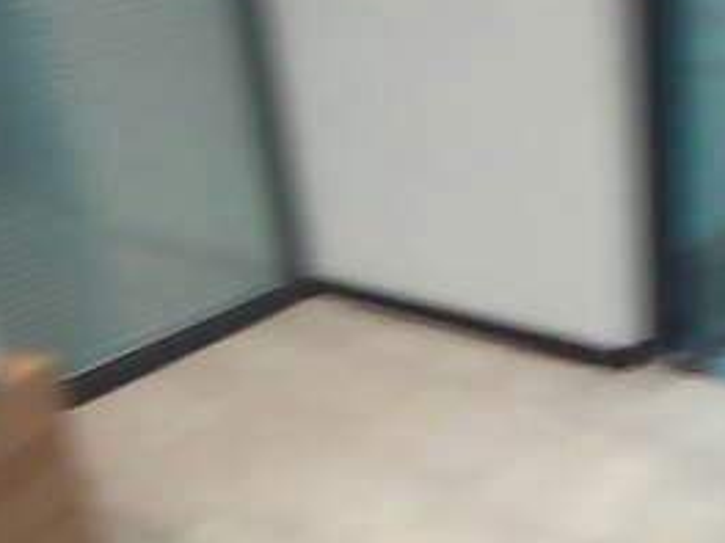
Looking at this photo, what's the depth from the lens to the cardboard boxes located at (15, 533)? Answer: About 6 feet
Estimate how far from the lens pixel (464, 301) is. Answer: About 9 feet
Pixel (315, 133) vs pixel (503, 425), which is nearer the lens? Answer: Pixel (503, 425)
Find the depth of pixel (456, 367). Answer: About 9 feet
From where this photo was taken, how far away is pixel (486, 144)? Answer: About 9 feet
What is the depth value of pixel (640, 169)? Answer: About 8 feet
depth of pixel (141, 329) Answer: About 9 feet
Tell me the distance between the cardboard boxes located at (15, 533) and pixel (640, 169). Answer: About 4 feet
